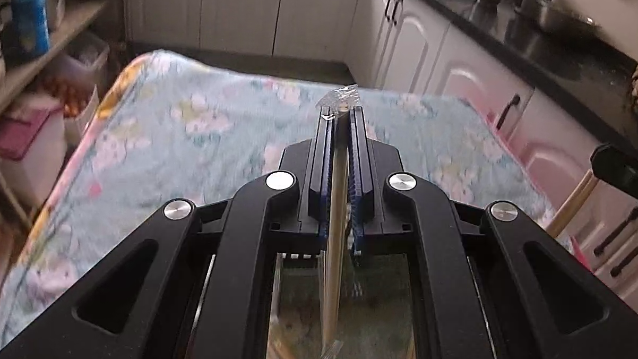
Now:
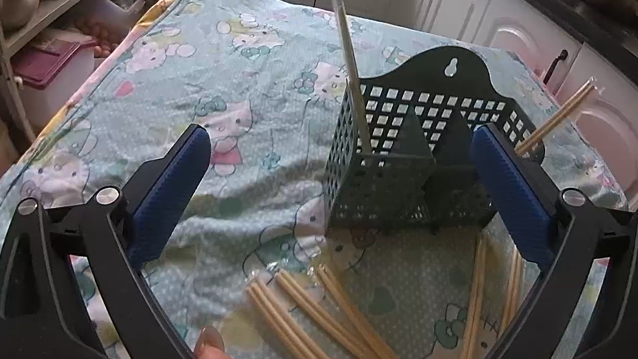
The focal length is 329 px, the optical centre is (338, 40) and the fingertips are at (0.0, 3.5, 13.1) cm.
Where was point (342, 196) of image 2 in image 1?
[288, 282]
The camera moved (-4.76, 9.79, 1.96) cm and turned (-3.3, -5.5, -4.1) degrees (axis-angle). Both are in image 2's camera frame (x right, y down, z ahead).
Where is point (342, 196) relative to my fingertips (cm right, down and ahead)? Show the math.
In image 1: (288, 282)
Lens distortion: too large to triangulate
Depth by eye: about 23.2 cm
Right of the camera: about 0.2 cm
Down from the camera: about 12.0 cm
Offset = (right, down, depth) - fingertips = (0.2, 12.0, 23.2) - (0.0, 3.5, 13.1) = (0.2, 8.5, 10.1) cm
Is that point where the fingertips would close? no
